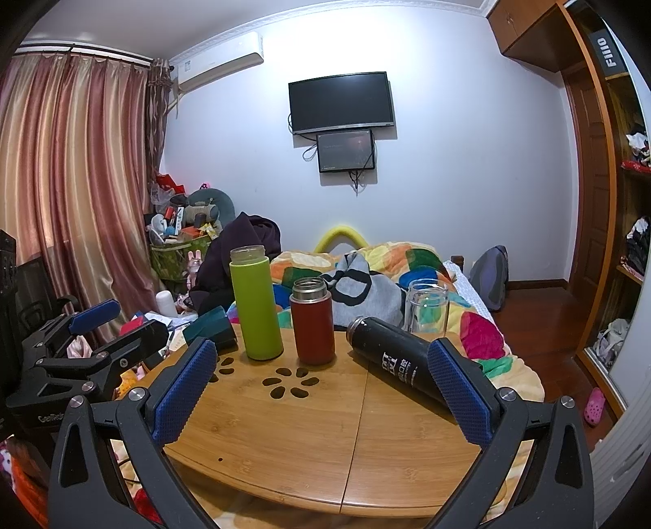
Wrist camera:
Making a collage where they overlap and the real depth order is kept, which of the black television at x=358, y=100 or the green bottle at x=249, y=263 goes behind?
The black television.

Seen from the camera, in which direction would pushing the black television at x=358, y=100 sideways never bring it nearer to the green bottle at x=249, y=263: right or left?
Right.

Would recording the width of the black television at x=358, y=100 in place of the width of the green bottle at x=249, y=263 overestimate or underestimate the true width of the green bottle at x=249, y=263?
Overestimate.

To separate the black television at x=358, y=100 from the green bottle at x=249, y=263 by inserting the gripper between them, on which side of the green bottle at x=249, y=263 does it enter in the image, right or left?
Right.

